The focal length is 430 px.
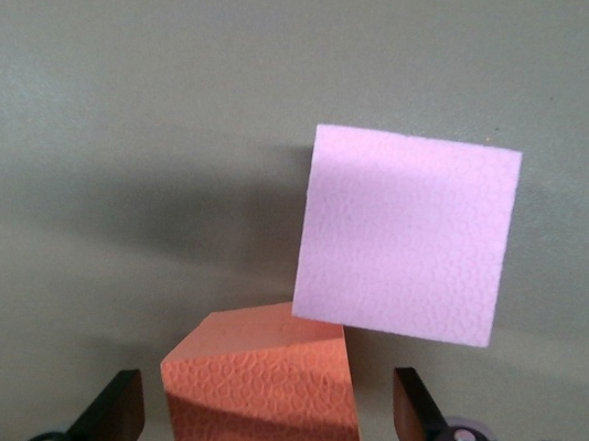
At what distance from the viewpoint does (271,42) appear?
0.185 meters

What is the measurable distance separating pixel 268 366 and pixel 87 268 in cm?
11.3

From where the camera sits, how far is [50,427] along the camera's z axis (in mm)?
204

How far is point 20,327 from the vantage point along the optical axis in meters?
0.202

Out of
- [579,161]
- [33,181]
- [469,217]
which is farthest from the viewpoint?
[33,181]

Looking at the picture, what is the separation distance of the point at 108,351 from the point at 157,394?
0.030 m

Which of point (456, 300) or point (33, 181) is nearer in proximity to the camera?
point (456, 300)

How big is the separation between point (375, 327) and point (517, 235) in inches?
3.65

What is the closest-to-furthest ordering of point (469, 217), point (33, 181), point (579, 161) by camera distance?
point (469, 217)
point (579, 161)
point (33, 181)

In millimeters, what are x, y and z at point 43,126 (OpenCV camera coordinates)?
(-116, -44, 196)

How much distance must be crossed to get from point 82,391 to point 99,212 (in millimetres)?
86

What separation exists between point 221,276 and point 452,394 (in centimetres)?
11.6

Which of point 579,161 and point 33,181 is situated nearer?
point 579,161

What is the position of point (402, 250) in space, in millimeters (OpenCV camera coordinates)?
(32, 9, 126)

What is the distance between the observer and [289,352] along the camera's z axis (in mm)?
130

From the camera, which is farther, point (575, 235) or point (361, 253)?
point (575, 235)

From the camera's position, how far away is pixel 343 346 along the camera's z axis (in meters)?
0.130

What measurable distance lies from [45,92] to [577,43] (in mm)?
233

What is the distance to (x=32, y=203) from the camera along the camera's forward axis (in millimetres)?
198

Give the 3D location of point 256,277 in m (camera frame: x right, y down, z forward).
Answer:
(-0.017, 0.025, 0.192)

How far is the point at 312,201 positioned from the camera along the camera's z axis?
0.420ft

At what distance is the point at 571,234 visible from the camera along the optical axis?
17.9 centimetres

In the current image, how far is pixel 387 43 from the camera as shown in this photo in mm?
181
